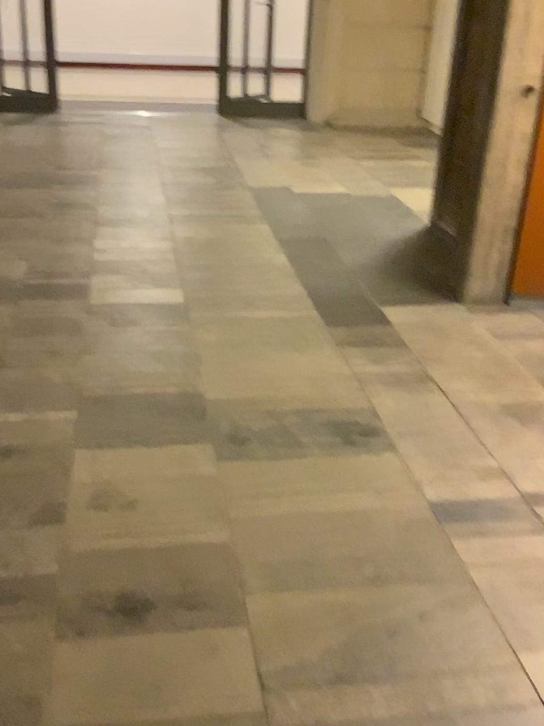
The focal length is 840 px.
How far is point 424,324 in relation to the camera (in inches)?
150

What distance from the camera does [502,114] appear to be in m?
3.67

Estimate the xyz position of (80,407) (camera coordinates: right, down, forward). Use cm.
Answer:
(-67, 16, 294)

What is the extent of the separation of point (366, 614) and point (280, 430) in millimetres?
900

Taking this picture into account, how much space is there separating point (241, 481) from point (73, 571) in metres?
0.62

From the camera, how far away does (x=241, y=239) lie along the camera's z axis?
4.79 metres

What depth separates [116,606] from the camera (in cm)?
204

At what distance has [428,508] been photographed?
98.8 inches

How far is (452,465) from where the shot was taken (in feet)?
8.98

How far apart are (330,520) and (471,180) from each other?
287 centimetres

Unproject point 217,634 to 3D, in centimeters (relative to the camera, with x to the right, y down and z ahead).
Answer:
(-13, 64, 199)

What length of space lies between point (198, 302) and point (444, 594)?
2091 mm

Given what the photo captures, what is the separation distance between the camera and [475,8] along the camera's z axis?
4641 mm

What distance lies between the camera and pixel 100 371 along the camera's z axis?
3.19 m

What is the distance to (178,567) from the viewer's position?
2.19m

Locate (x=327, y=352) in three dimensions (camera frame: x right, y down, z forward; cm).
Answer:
(23, -4, 348)

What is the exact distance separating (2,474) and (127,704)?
0.99m
